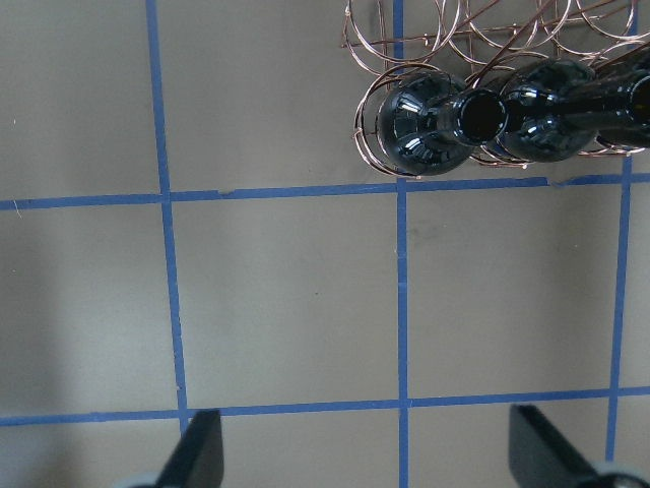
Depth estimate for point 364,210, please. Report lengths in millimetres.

489 mm

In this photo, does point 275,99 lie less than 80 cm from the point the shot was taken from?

yes

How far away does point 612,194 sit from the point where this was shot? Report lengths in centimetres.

49.2 cm

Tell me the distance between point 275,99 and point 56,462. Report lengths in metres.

0.468 m

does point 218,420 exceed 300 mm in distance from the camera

no

